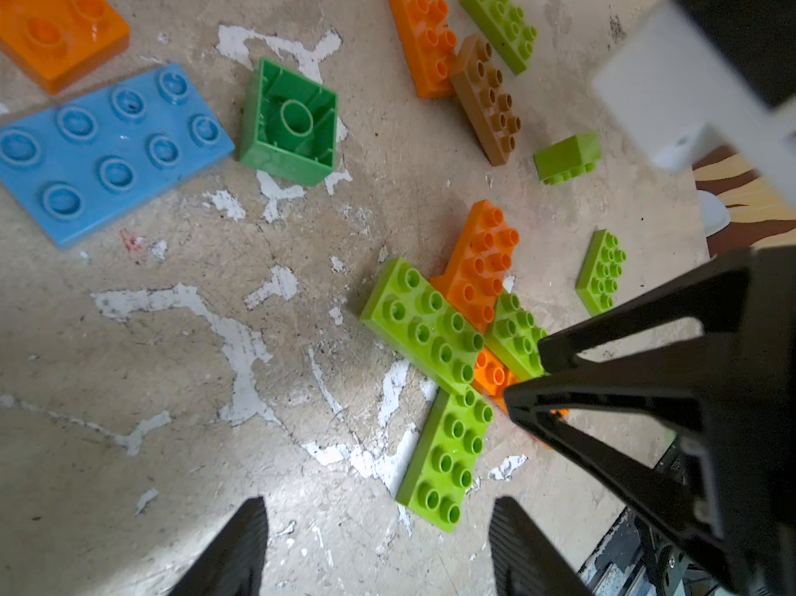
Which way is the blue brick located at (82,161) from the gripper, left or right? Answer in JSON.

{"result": "left"}

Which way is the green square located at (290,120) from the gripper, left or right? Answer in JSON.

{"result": "left"}

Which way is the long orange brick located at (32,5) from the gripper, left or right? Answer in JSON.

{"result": "left"}

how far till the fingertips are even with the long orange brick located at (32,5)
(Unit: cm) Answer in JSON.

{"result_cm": 7.4}

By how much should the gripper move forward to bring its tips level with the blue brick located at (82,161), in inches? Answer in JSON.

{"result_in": 2.3}

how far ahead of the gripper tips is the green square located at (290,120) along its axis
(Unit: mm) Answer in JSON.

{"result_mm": 103}

